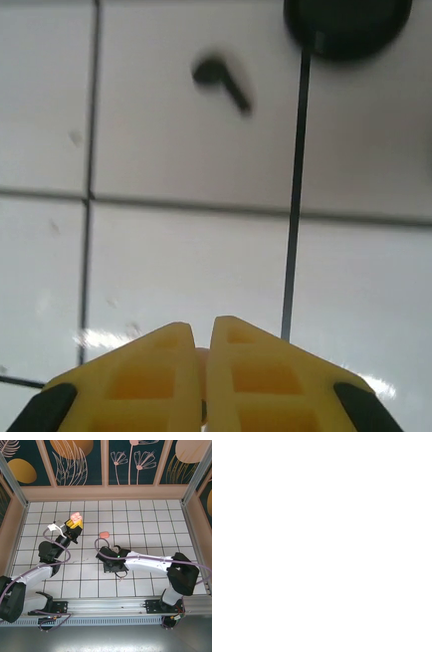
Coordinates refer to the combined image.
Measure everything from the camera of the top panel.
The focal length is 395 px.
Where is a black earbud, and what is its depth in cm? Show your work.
Position in the image: (224, 83)
Opposite edges: (197, 62), (245, 94)
Span in pixels = √((245 - 197)² + (94 - 62)²) = 58 px
True span ≈ 2.7 cm
Depth = focal length × true span / span in pixels = 395 × 2.7 / 58 = 18.4 cm
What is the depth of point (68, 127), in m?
0.196
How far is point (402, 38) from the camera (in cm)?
16.6
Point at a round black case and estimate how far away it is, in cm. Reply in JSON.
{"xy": [348, 5], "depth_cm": 15.8}
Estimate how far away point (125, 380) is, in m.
0.070
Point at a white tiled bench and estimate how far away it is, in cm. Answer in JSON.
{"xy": [175, 254], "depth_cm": 18.8}
